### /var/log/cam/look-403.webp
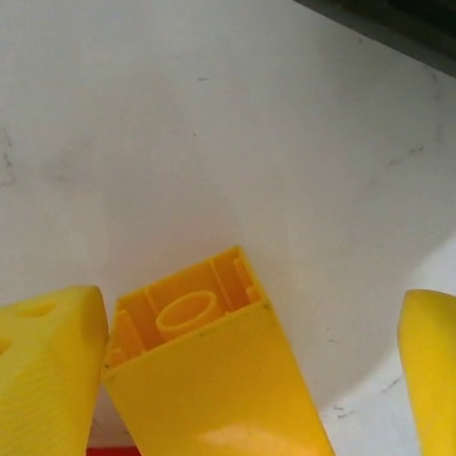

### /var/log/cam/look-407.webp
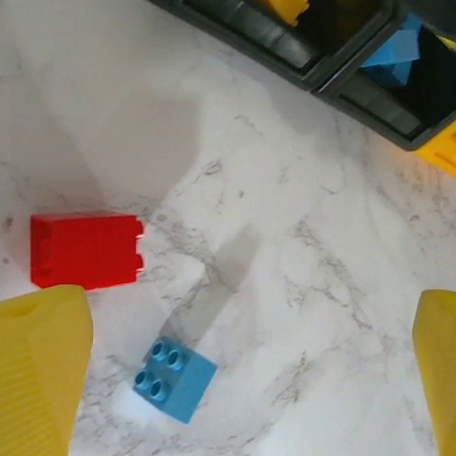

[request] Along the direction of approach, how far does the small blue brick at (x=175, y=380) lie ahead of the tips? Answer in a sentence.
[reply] Measured along the approach axis, the fingertips are short of the small blue brick at (x=175, y=380) by 3.3 inches.
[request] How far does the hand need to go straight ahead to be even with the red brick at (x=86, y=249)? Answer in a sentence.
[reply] In the pointing direction, the distance still to close between the jaws and the red brick at (x=86, y=249) is 3.6 inches.
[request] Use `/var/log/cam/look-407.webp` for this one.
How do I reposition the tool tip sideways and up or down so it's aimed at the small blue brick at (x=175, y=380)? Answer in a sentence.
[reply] To face the small blue brick at (x=175, y=380) head-on, the hand should translate 1.5 inches left and 5.4 inches down.
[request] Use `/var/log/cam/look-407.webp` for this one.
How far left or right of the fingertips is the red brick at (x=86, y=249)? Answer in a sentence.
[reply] To line the gripper up with the red brick at (x=86, y=249), it needs to move 2.8 inches left.
